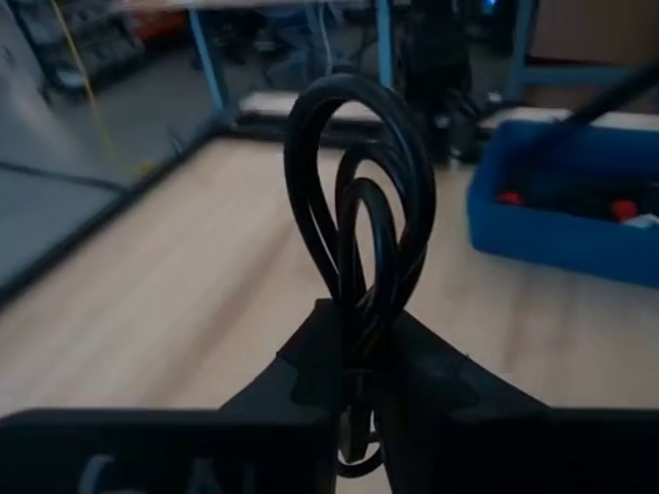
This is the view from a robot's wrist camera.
Is the distance from the camera to the point at (x=217, y=102) greater than the distance to the point at (x=223, y=194)? Answer yes or no.
yes
i need the depth for the point at (x=17, y=188)
Reply in plain English.
Along the camera's viewing axis, the point at (x=17, y=188) is 2.62 m out.
How far is the point at (x=52, y=269) away from the point at (x=166, y=77)? Reply in plain English.
The vector from the point at (x=52, y=269) to the point at (x=166, y=77) has a length of 3.86 m.
Does the point at (x=402, y=393) sit beyond the 0.1 m mark from the camera? Answer yes or no.
no
closest to cam between the point at (x=52, y=269) and the point at (x=98, y=96)? Reply in plain English.
Comparing the point at (x=52, y=269) and the point at (x=98, y=96), the smaller distance from the camera belongs to the point at (x=52, y=269).
